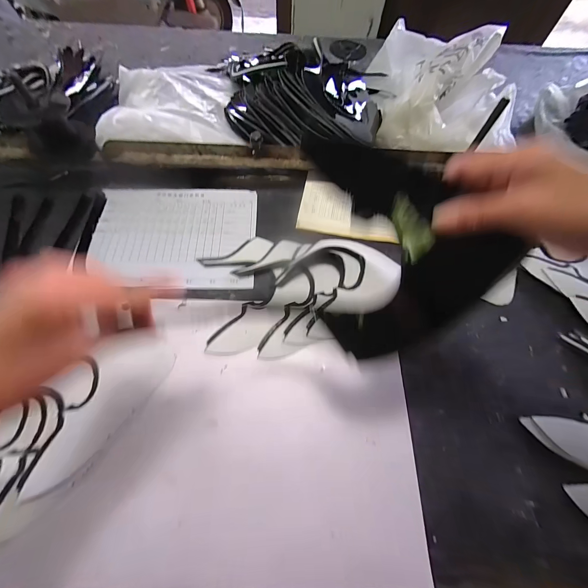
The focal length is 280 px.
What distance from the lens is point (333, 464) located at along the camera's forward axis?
32.7 centimetres

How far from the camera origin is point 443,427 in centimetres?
34.7

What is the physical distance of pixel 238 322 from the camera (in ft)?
1.318

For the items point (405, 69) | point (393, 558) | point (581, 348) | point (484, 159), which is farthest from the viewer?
point (405, 69)

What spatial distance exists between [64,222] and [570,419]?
2.692ft

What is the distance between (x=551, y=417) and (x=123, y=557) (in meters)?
0.518

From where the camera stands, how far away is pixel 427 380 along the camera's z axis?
366 millimetres

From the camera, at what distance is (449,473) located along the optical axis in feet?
1.069

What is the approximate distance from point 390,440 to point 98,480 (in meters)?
0.342

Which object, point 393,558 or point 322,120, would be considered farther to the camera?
point 322,120

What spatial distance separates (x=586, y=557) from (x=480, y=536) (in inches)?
4.56

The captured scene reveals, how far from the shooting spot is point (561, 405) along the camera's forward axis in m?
0.360

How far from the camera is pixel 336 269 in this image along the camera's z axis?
431 mm

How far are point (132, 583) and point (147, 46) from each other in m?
1.138

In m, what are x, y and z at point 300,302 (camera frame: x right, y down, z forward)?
(0.010, 0.013, 0.414)

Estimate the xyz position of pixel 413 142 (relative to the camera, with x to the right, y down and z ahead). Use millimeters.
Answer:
(236, -301, 545)

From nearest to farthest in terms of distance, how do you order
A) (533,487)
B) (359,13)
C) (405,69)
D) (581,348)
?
(533,487)
(581,348)
(405,69)
(359,13)

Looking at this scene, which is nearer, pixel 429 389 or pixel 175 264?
pixel 429 389

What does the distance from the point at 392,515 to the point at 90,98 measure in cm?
90.8

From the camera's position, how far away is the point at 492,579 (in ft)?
0.931

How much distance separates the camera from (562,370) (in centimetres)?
37.9

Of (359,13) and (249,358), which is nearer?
(249,358)

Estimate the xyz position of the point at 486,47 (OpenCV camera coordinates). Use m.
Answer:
(0.365, -0.466, 0.521)
